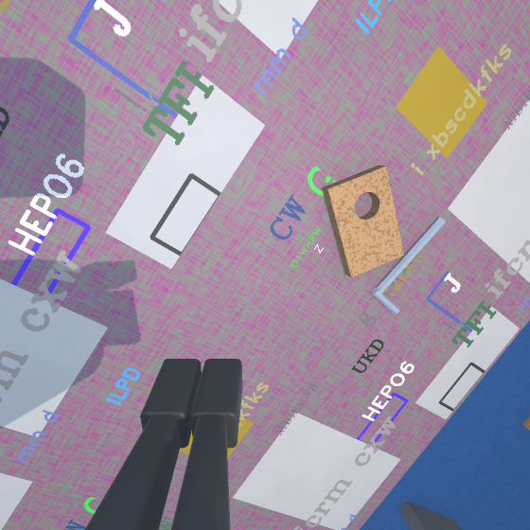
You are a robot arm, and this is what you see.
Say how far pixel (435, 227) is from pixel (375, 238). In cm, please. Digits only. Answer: 5.7
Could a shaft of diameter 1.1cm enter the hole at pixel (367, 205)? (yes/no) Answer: yes
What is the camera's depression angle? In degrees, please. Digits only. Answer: 67
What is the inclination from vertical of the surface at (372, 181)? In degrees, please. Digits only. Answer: 90
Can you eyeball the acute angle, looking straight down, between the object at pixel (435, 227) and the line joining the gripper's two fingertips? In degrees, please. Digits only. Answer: 48
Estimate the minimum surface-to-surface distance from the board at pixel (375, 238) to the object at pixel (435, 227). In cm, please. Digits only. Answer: 0.7
